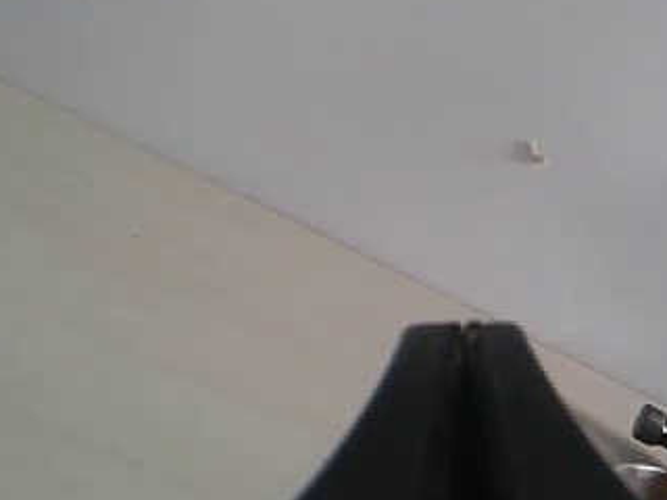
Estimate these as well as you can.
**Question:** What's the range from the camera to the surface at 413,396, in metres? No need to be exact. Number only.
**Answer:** 0.10

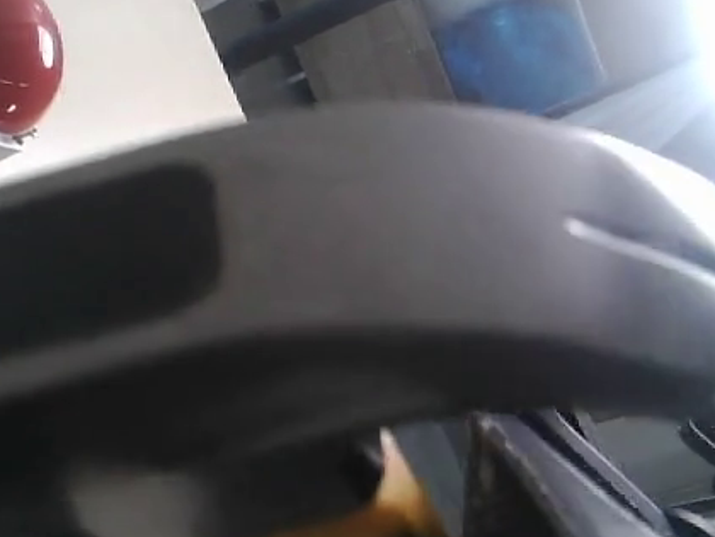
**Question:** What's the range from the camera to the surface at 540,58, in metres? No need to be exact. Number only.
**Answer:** 3.44

